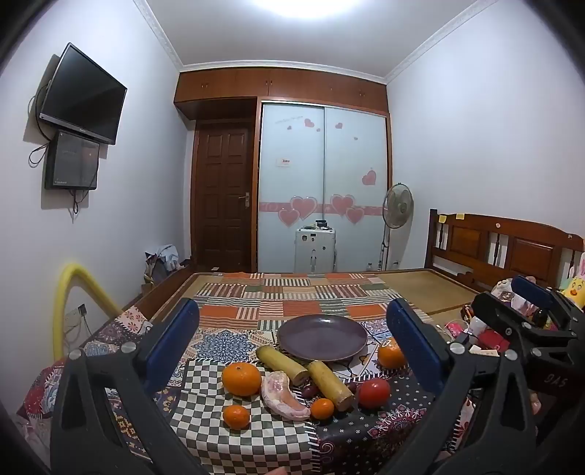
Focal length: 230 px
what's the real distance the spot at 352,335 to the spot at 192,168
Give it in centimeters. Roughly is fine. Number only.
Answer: 294
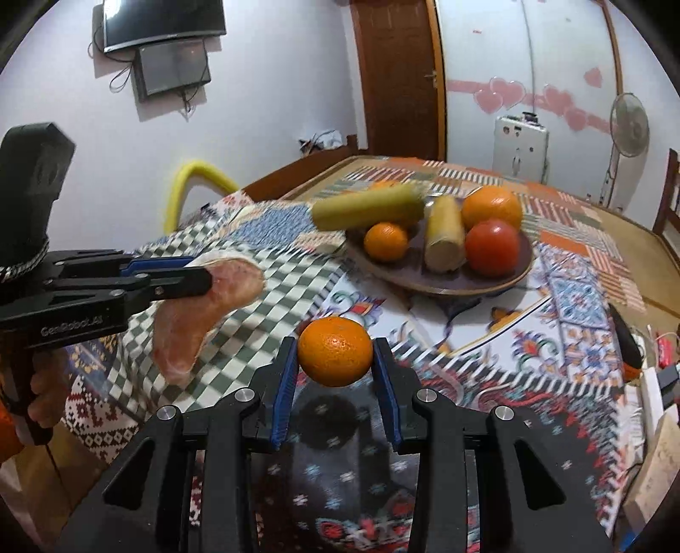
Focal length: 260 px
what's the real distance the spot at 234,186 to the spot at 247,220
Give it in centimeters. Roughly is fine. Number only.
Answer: 121
